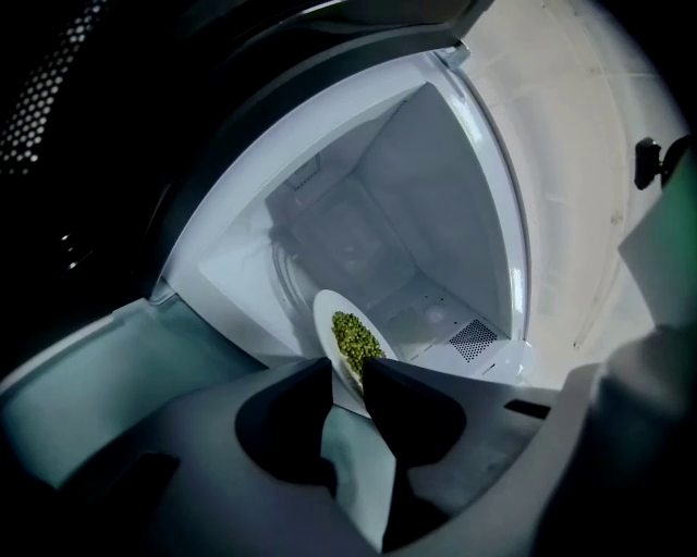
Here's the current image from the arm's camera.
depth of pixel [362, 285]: 40.1cm.
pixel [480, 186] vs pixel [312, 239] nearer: Pixel [480, 186].
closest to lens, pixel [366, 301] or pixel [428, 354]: Pixel [428, 354].
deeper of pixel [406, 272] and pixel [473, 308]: Pixel [406, 272].
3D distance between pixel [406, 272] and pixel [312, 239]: 23.9cm.
